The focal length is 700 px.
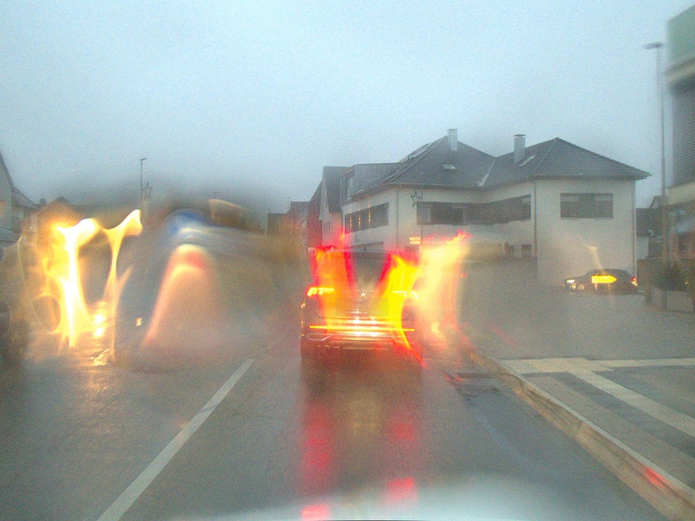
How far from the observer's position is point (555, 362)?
9.31 metres

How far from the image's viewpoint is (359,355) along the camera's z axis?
944 cm

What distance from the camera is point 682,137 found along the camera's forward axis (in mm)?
18882

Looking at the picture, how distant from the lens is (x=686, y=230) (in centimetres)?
2182

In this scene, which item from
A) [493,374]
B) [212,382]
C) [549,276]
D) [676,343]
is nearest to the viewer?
[212,382]

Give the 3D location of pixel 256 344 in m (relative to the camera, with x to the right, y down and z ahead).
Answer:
(-1.50, 1.33, 11.62)

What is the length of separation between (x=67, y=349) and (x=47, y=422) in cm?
494

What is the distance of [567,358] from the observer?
32.0 ft

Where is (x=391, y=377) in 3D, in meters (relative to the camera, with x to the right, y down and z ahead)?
(0.58, 1.47, 9.25)

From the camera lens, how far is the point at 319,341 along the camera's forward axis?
31.2 ft

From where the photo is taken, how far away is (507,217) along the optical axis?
5391 cm

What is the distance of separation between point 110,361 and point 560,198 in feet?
142

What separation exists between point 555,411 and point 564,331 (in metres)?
6.97

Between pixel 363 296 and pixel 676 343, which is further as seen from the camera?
pixel 676 343

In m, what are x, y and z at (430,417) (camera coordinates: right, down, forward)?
(0.82, 1.48, 6.97)

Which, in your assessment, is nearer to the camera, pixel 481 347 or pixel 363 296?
pixel 363 296

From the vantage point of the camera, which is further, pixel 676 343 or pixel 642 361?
pixel 676 343

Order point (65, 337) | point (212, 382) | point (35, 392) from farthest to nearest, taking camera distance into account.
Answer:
1. point (65, 337)
2. point (212, 382)
3. point (35, 392)

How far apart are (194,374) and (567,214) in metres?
44.0

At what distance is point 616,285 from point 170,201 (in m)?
32.0

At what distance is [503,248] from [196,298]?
45203mm

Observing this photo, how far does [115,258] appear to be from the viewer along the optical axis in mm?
27359

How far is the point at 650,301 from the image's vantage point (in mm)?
22010
